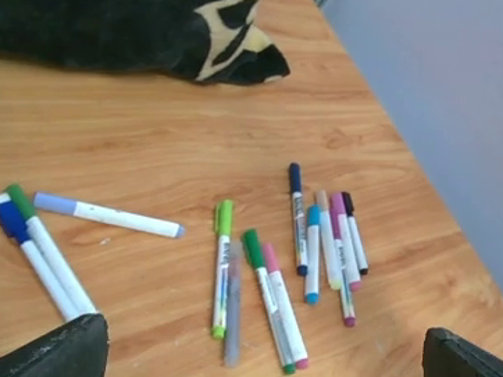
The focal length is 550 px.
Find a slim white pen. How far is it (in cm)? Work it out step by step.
Pixel: (45, 201)
Edge pixels: (34, 199), (184, 232)
Apparent size = √((184 - 34)² + (232 - 199)²) = 154 px
Real size ≈ 12.2 cm
Distance from the camera = focal length · real size / apparent size = 550 · 12.2 / 154 = 43.6 cm
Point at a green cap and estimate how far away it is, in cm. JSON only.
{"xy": [14, 189], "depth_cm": 39.4}
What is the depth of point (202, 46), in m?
0.523
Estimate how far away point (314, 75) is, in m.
0.747
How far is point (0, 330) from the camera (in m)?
0.351
